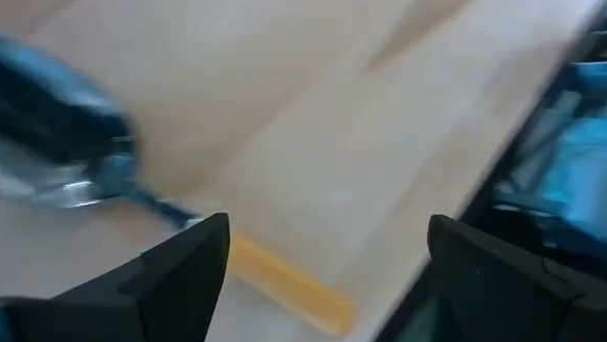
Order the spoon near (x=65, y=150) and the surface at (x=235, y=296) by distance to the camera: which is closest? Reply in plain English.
Between the spoon near (x=65, y=150) and the surface at (x=235, y=296), the one that comes first in depth is the spoon near (x=65, y=150).

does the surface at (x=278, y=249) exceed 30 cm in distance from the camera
nope

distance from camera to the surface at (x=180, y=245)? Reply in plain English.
The range from the camera to the surface at (x=180, y=245) is 8.0 cm.

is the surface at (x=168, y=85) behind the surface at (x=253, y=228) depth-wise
nope

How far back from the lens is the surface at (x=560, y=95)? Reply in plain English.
The depth of the surface at (x=560, y=95) is 27.1 cm.

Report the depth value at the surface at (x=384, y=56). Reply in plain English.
The distance between the camera and the surface at (x=384, y=56) comes out to 17.5 cm.

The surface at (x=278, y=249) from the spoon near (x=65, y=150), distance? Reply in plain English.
distance from the surface at (x=278, y=249) to the spoon near (x=65, y=150) is roughly 9.5 cm

